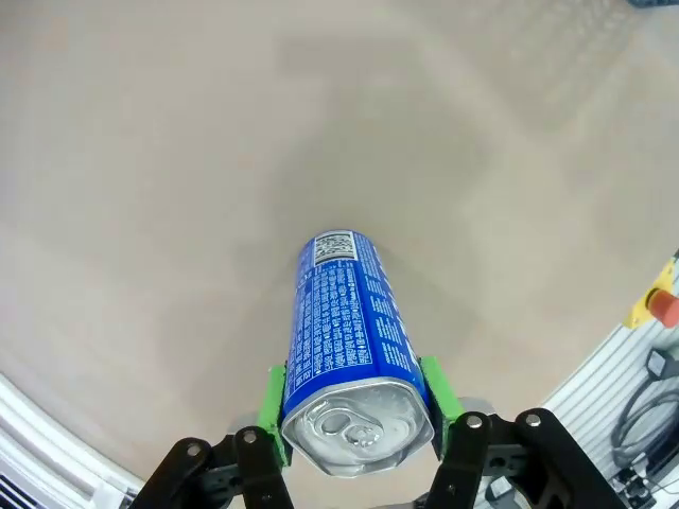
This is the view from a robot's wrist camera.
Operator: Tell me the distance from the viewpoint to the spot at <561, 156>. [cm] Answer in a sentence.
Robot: The spot at <561, 156> is at a depth of 21.5 cm.
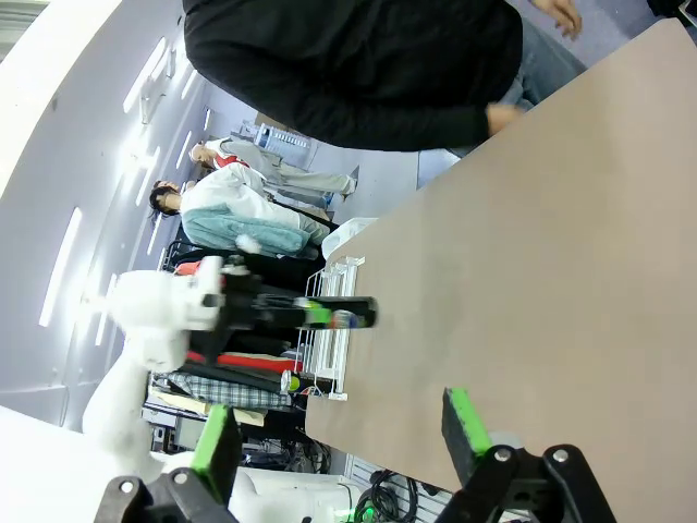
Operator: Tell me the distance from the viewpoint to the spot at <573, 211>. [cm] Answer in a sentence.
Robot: The spot at <573, 211> is at a depth of 46.8 cm.
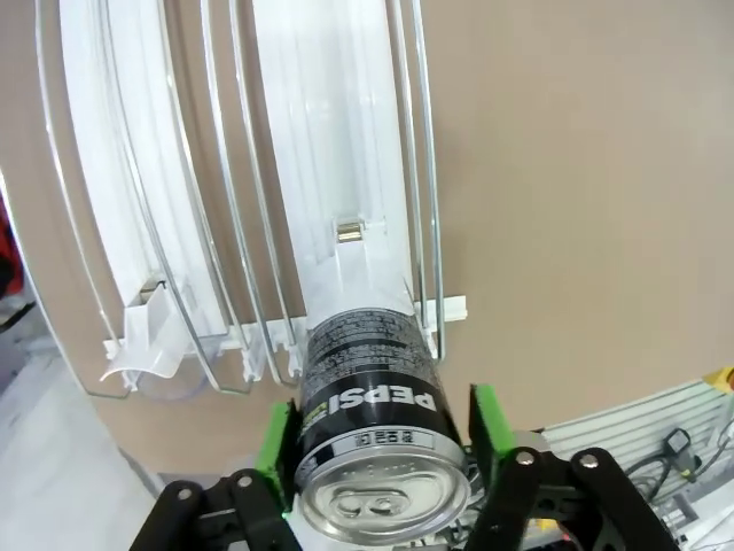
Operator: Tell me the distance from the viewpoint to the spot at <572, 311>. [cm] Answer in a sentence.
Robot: The spot at <572, 311> is at a depth of 26.9 cm.
